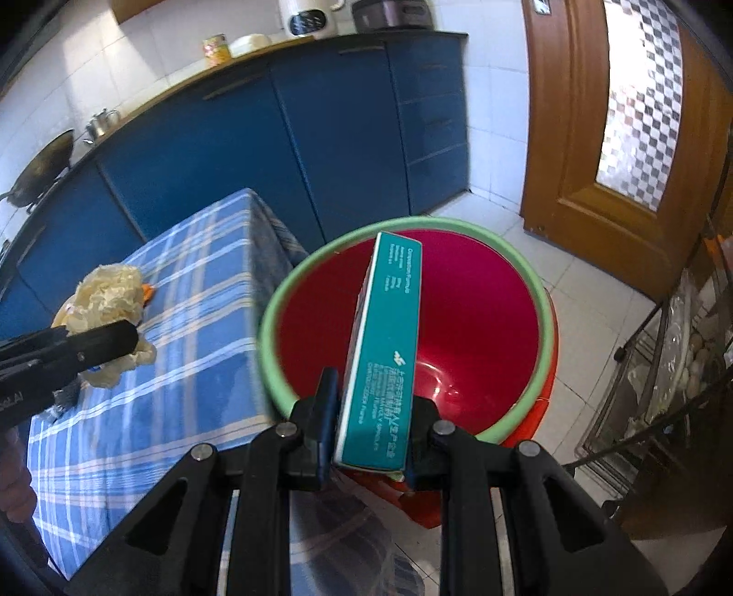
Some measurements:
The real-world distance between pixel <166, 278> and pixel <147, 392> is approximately 6.6 inches.
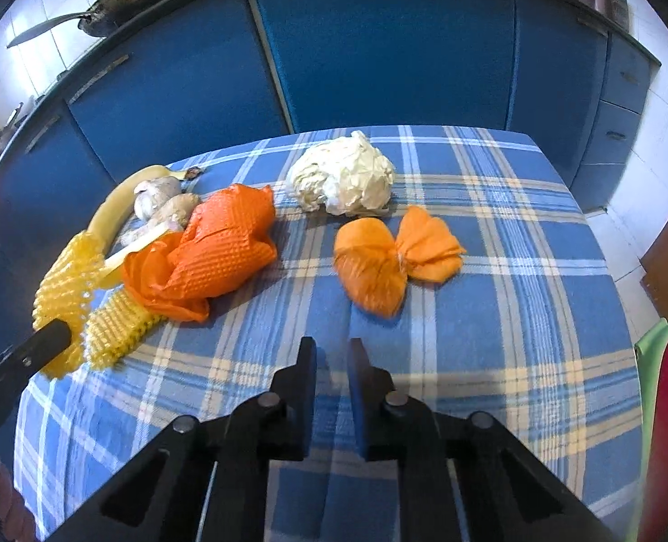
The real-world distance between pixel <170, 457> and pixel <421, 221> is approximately 6.0 inches.
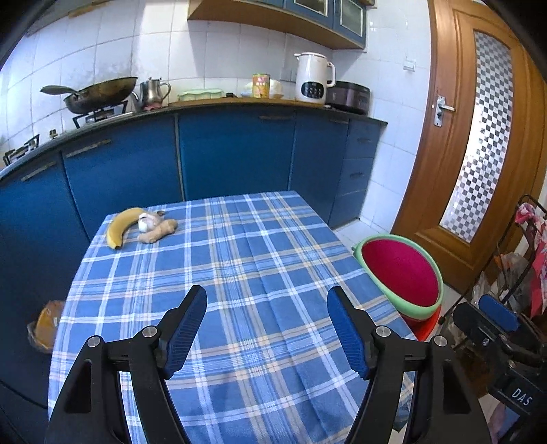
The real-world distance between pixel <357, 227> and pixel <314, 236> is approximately 46.4 inches.
